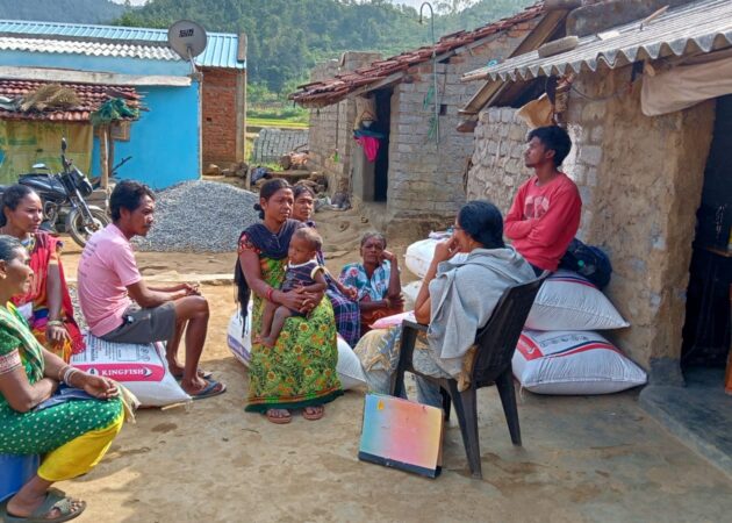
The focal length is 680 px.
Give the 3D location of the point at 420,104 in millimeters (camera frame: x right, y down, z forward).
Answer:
(787, -2293, 9969)

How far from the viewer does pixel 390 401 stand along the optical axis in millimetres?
3455

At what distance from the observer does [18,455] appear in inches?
113

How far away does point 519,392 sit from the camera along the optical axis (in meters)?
4.44

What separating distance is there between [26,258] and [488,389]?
9.54ft

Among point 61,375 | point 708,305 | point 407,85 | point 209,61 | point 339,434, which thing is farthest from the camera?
point 209,61

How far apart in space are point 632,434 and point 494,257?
142cm

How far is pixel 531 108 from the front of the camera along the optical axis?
5777 millimetres

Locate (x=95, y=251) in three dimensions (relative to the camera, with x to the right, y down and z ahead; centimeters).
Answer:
(-155, -6, 394)

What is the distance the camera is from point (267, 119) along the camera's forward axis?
3781 centimetres

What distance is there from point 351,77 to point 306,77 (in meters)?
36.5

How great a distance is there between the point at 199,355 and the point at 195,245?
618 cm

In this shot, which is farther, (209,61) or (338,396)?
(209,61)

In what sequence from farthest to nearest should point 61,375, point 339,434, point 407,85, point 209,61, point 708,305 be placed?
point 209,61 > point 407,85 > point 708,305 > point 339,434 > point 61,375

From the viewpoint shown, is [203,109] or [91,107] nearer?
[91,107]

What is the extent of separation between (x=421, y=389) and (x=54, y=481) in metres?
1.91

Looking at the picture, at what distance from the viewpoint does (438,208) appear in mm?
10328

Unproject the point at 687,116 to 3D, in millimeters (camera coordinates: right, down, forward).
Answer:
(1894, -853, 4035)

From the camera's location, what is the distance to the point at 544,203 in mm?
4484

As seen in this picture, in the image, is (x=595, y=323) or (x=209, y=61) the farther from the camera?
(x=209, y=61)

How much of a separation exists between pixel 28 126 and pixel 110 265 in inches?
345

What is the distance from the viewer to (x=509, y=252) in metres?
3.38

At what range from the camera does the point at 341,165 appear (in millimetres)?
13914
